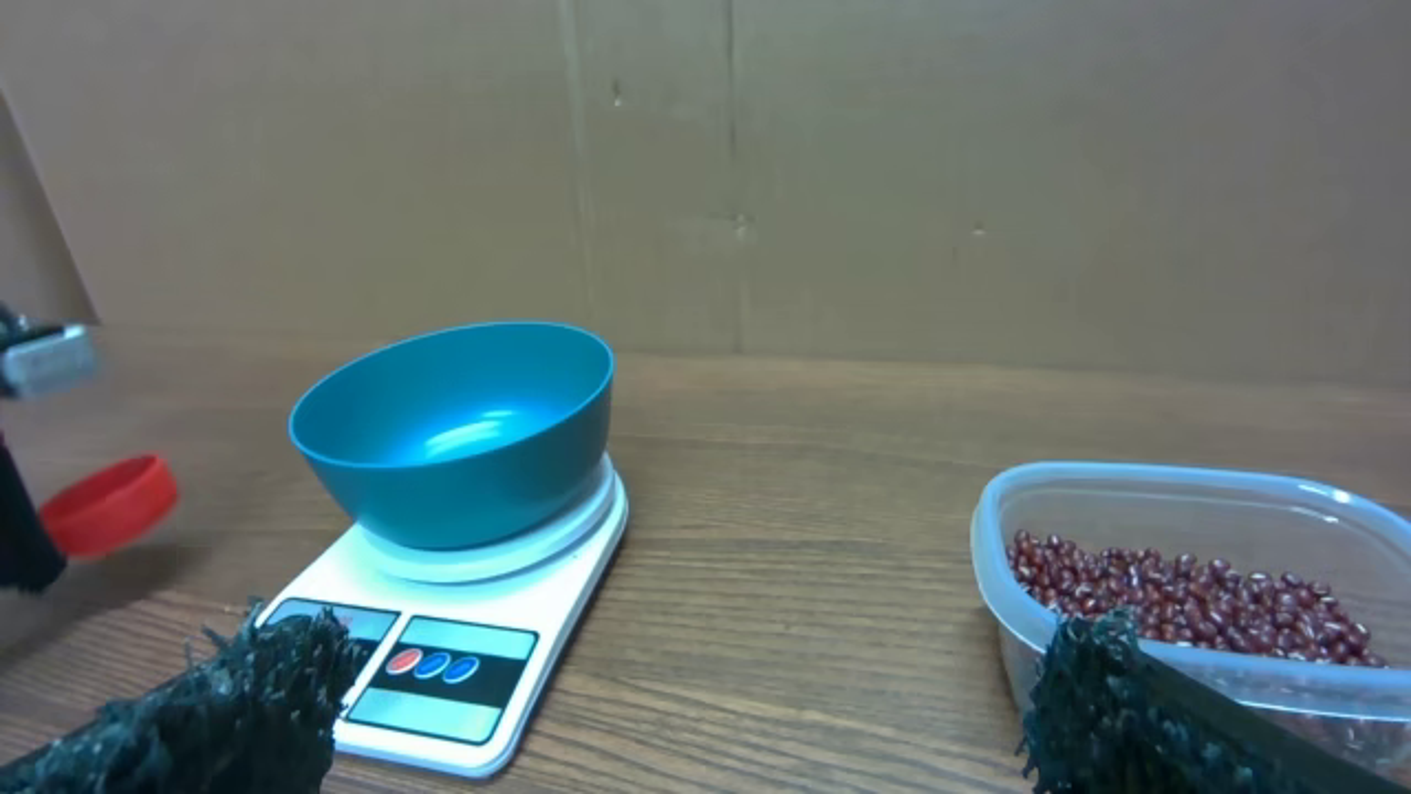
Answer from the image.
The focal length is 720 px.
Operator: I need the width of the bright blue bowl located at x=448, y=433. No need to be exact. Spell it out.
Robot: fourteen centimetres
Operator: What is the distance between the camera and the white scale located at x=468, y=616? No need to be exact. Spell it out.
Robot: thirty-four centimetres
